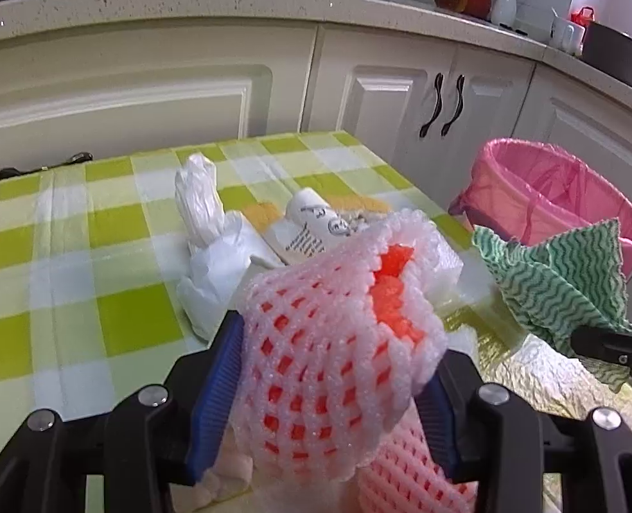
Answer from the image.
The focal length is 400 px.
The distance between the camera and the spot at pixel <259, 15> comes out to 39 cm.
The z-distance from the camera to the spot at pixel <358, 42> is 51 cm.
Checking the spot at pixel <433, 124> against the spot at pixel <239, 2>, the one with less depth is the spot at pixel <239, 2>.
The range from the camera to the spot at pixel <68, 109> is 37 cm.
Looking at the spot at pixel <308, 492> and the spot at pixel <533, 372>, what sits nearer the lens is the spot at pixel <308, 492>.
